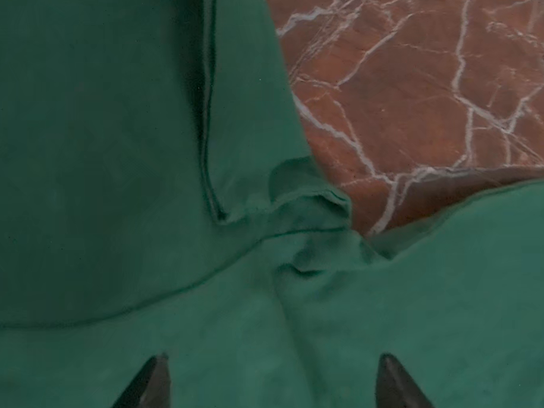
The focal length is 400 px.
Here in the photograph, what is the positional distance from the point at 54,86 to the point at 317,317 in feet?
0.490

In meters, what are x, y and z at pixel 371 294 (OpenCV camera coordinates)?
(0.051, 0.042, 0.212)

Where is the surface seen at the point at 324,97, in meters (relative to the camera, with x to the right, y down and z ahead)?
(0.026, -0.050, 0.194)

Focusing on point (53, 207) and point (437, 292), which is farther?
point (437, 292)

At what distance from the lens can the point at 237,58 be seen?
13.8 cm

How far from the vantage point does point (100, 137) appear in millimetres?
116

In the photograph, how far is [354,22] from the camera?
19.6cm

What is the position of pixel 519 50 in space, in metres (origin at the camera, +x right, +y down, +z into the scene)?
(0.150, -0.087, 0.233)

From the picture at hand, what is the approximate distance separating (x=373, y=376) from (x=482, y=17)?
0.642 ft

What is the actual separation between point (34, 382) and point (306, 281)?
11.6cm

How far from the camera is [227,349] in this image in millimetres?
156

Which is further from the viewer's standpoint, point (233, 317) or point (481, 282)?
point (481, 282)

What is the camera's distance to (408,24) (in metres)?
0.206

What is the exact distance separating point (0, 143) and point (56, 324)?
49mm

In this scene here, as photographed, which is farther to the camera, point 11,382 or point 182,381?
point 182,381

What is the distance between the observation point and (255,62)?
0.143m

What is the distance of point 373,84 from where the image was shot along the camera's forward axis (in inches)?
7.96

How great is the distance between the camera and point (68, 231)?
0.376 feet

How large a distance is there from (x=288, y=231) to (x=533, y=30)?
0.195 m

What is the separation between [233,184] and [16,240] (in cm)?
7.0

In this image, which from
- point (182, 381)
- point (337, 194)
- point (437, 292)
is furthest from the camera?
point (437, 292)

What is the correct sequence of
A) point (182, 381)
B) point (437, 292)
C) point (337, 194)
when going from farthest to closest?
point (437, 292) > point (337, 194) > point (182, 381)

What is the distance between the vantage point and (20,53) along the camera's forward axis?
0.104m
